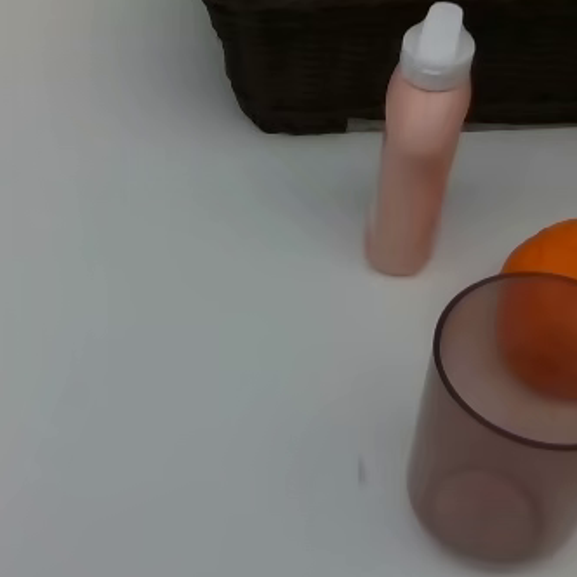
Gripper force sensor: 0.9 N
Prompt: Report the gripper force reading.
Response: 0.9 N

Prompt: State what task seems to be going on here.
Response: No clear action is visible, but the camera may be viewing tabletop items such as a bottle and a cup before handling them.

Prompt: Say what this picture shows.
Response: A pink bottle with a white cap stands near a dark woven basket, with a translucent brownish cup and a round orange object at the right, all on a white surface.

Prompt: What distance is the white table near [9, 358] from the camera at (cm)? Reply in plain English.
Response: Around 45.9 cm.

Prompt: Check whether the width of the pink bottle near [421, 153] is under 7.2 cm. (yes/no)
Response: yes

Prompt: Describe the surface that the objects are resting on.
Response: The objects are on a plain white surface that looks like a tabletop.

